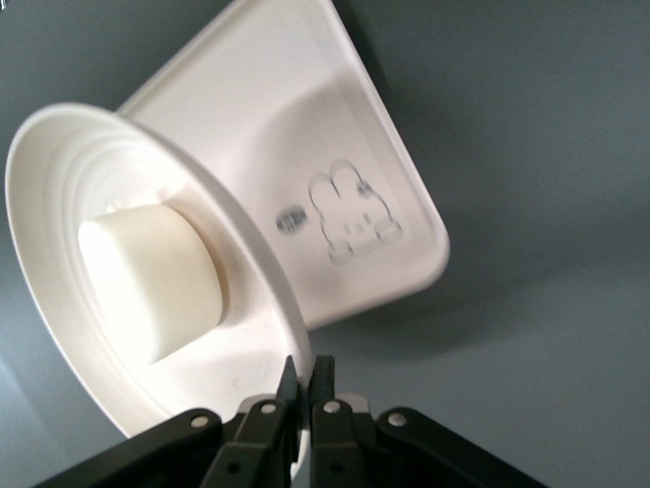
Is the spot at pixel (x=53, y=33) nearer than 0.1 metres to the camera or not? (Y/N)
N.

Find the depth of the spot at pixel (x=135, y=210).
0.153 metres.

What's the distance to the spot at pixel (x=332, y=349) from the camera position?
0.318 metres.

How much distance separates the camera from the spot at pixel (x=463, y=365)?
0.283 metres.

